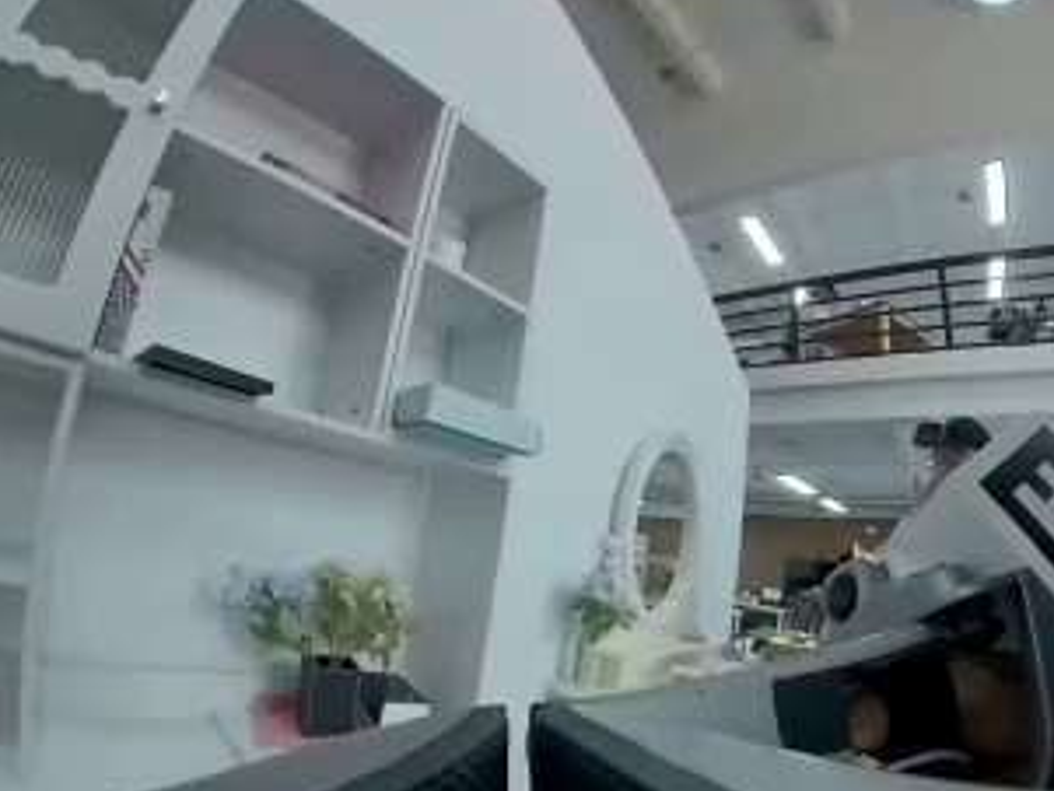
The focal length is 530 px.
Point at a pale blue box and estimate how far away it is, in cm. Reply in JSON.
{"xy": [470, 421], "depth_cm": 80.9}
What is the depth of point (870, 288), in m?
3.856
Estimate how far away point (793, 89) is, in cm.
418.7
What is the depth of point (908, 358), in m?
3.269
